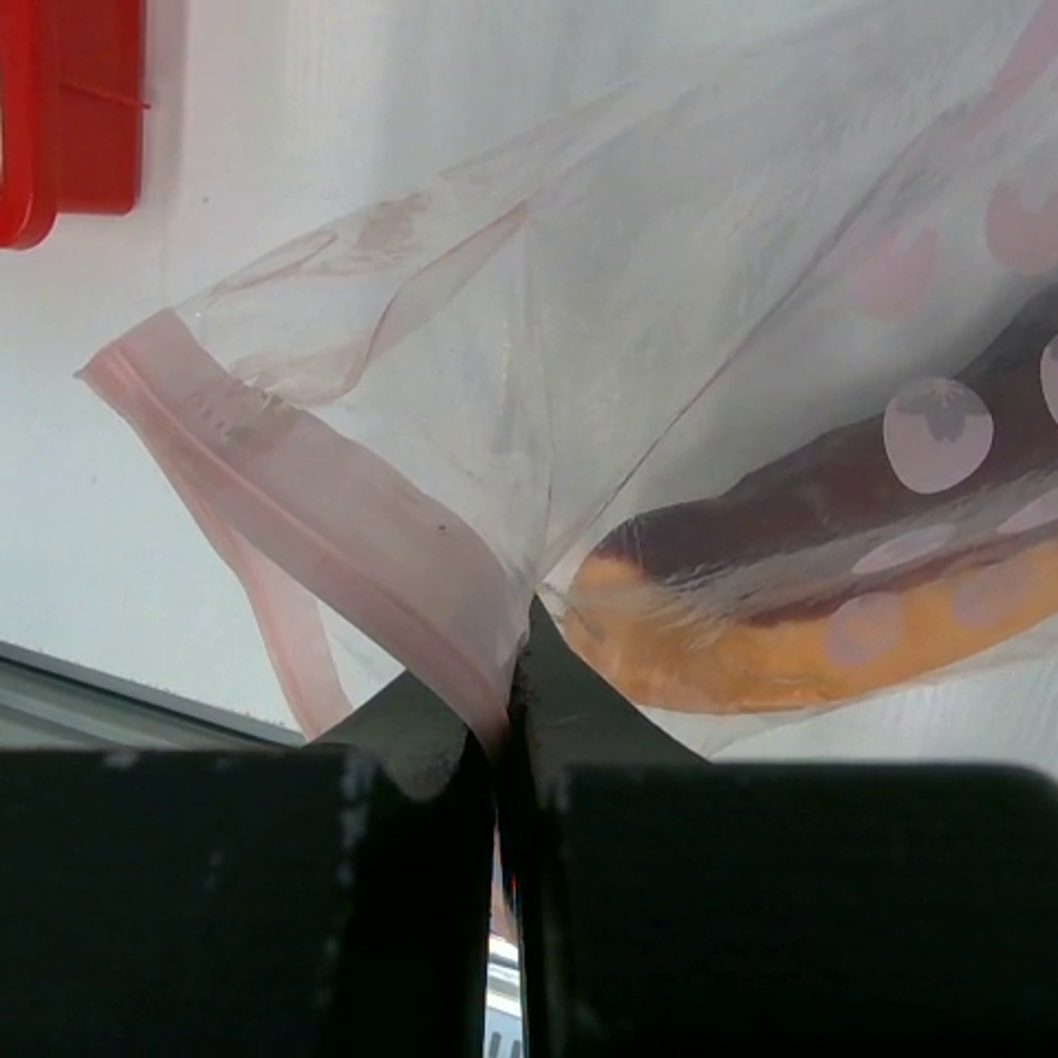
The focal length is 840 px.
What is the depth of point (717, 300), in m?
0.326
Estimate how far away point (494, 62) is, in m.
0.311
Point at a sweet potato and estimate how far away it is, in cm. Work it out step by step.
Location: (935, 474)
Edges: (866, 419), (991, 644)
Span in the image = sqrt((991 - 866)^2 + (644 - 419)^2) = 257 px
True span ≈ 9.8 cm
Distance = focal length * true span / span in the image = 840 * 9.8 / 257 = 32.0 cm
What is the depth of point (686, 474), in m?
0.334
